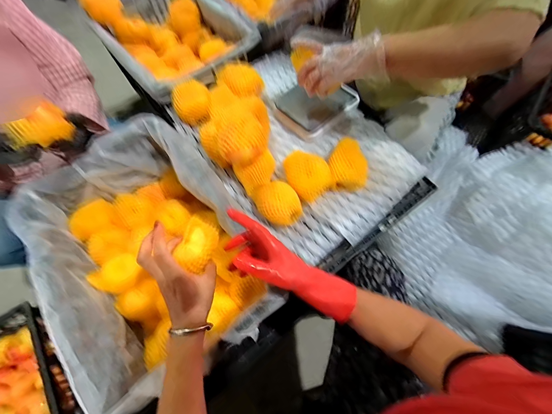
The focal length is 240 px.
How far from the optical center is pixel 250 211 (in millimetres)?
527

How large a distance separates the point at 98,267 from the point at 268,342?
0.455 m

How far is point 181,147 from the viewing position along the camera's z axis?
54.3cm

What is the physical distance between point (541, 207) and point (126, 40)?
4.555 feet

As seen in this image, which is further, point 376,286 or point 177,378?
point 376,286

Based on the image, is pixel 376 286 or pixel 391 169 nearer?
pixel 376 286

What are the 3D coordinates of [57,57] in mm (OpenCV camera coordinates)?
(-567, -389, 627)

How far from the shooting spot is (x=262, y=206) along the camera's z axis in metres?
0.495

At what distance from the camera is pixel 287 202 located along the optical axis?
1.587 feet

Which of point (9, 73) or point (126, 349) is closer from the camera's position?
point (126, 349)

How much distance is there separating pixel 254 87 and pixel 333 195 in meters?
0.348

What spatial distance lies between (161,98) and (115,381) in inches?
24.68

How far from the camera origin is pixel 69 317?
0.414 meters

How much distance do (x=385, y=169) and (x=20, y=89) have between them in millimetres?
872

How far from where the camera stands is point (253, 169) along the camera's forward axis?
0.517 metres

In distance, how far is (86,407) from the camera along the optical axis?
1.131ft

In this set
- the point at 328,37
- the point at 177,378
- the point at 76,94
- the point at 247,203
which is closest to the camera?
the point at 177,378

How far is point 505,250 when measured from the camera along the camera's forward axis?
2.329 ft

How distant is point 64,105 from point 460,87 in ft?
3.561

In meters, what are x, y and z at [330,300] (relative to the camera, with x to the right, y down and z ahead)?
(0.078, 0.136, 0.350)

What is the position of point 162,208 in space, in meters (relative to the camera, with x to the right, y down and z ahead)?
(-0.282, 0.004, 0.601)

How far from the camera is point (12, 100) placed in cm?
56.3

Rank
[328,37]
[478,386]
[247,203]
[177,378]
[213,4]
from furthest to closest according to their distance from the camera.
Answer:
[328,37]
[213,4]
[247,203]
[177,378]
[478,386]
